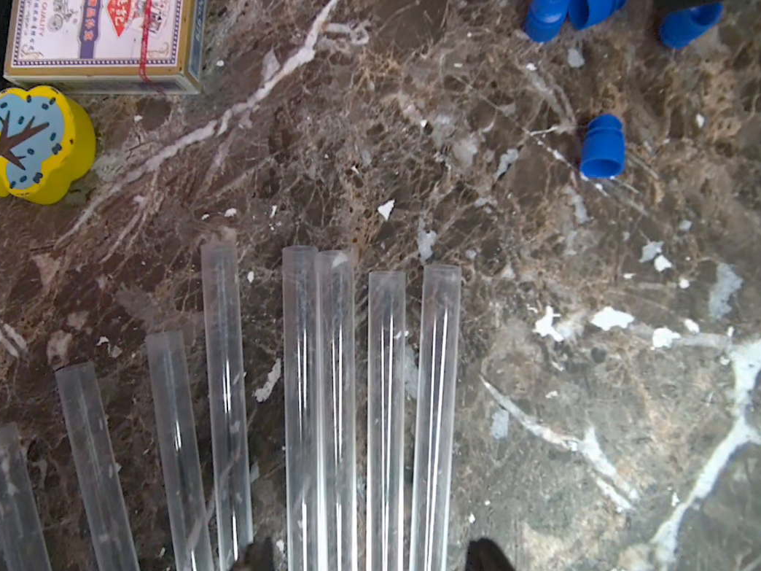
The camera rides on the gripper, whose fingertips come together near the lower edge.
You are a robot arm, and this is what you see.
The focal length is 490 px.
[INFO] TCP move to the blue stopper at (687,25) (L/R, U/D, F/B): 12.6 cm to the right, 8.6 cm up, 15.0 cm forward
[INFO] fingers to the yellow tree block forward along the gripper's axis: 16.2 cm
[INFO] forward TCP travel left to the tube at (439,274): 12.4 cm
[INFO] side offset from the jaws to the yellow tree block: 14.8 cm to the left
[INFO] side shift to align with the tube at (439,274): 3.2 cm to the right
